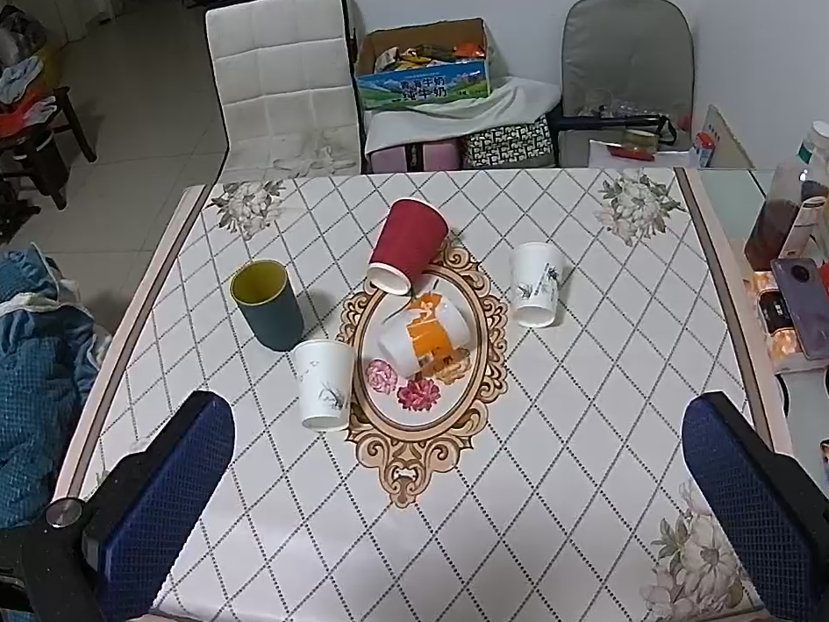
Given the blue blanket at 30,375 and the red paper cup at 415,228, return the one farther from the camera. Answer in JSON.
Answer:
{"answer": "blue blanket"}
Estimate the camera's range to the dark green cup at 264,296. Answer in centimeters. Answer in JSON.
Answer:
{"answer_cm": 63.6}
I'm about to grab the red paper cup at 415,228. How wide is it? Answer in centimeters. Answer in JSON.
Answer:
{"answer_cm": 7.4}
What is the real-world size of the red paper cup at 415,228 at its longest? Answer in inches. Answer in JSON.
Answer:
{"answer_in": 5.1}
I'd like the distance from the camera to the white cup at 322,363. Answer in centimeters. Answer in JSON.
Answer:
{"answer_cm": 57.2}
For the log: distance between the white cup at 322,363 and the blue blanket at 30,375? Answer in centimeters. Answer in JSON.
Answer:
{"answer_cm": 80.2}
